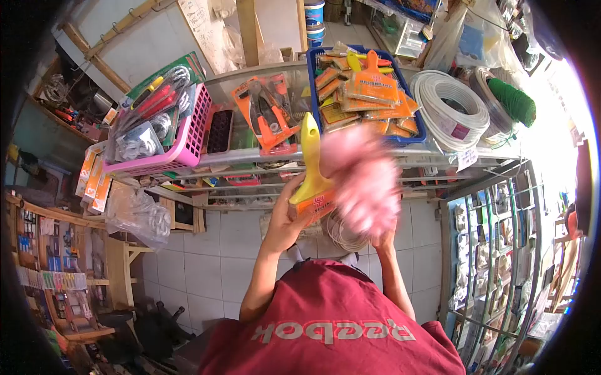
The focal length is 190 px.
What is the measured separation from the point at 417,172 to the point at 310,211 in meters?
0.913

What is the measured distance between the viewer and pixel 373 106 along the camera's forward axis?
13.52 inches

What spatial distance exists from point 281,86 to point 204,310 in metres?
1.852

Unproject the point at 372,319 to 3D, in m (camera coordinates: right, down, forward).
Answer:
(0.113, 0.200, 0.225)

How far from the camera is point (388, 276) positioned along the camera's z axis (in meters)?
0.382

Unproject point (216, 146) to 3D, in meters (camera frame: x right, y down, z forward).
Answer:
(-0.270, -0.136, 0.581)

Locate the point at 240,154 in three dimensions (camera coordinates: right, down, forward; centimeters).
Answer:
(-15.6, -8.9, 49.0)

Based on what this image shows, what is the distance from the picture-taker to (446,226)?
1248 mm

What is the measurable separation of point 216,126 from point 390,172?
0.564 metres

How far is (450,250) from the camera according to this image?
3.813 feet

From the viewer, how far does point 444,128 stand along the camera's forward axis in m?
0.361

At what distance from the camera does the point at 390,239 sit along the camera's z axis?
39.8cm

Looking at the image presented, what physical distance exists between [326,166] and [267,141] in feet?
0.836

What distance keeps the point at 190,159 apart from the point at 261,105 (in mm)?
238

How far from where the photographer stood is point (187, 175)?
0.715 m

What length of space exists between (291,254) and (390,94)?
130.5 cm

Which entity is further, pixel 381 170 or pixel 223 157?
pixel 223 157

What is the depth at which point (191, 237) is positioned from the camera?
1539mm

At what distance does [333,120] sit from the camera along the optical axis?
1.280 ft

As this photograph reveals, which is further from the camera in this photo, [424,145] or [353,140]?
[424,145]
